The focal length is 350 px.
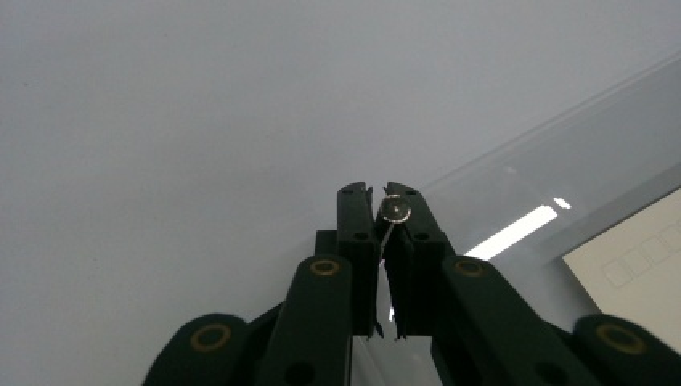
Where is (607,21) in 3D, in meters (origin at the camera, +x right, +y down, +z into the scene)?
(0.136, -0.087, 0.176)

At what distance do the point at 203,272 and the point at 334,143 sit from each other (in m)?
0.07

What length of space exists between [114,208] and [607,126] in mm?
214

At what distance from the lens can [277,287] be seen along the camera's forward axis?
12.8 cm

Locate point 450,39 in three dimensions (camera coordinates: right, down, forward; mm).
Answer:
(51, -72, 163)

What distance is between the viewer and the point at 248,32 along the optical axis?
0.15 metres

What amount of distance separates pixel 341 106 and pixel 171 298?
0.10m

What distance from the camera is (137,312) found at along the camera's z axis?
12.0 cm

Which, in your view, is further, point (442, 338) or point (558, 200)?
point (558, 200)

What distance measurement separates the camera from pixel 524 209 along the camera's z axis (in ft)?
0.46

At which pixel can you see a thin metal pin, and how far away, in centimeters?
(395, 211), 8.7 centimeters

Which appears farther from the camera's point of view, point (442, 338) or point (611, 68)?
point (611, 68)

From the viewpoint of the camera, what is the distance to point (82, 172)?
129 mm

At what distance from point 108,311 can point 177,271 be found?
0.03 m

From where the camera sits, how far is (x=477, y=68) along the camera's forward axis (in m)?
0.16

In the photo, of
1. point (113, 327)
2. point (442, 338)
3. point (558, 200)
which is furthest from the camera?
point (558, 200)

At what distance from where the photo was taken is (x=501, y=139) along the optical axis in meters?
0.15

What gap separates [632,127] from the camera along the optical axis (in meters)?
0.16
